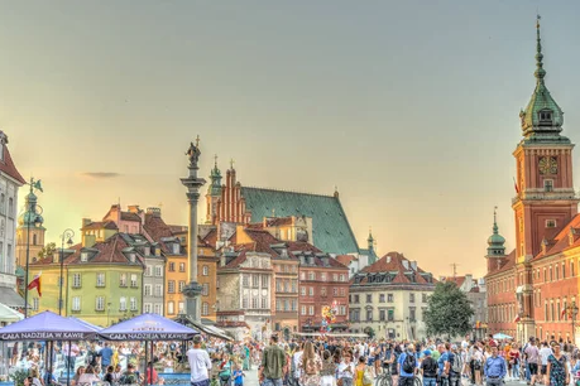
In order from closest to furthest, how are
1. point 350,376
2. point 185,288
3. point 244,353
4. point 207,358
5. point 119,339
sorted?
point 207,358
point 119,339
point 350,376
point 185,288
point 244,353

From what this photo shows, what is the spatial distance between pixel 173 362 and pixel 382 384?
7.05 m

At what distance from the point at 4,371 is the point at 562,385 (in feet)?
47.2

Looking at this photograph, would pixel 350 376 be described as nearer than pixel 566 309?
Yes

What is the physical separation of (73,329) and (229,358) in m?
8.41

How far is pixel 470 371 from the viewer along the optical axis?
36939 millimetres

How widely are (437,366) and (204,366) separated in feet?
27.6

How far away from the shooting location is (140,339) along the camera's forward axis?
2237cm

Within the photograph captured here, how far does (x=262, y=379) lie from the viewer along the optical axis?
25050 millimetres

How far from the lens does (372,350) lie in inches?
1804

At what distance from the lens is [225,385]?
90.3 ft

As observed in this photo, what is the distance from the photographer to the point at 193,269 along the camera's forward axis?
44064 millimetres

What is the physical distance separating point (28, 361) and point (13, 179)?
2628cm

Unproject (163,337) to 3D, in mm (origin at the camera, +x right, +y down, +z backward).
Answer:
(-2910, 3332, -22138)

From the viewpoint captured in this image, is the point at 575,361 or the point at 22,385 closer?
the point at 22,385

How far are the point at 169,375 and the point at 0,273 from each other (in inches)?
1340

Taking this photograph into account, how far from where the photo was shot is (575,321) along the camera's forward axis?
71.6 metres

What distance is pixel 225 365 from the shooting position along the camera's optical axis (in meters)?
28.9

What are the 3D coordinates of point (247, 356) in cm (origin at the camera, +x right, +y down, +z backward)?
(-240, 916, -5379)

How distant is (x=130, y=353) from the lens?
44784mm

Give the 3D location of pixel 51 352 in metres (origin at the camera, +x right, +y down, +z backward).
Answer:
(-5.97, 4.00, -24.05)

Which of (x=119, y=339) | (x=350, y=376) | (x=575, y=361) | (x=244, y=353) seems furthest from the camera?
(x=244, y=353)

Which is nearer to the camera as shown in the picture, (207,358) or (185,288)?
(207,358)
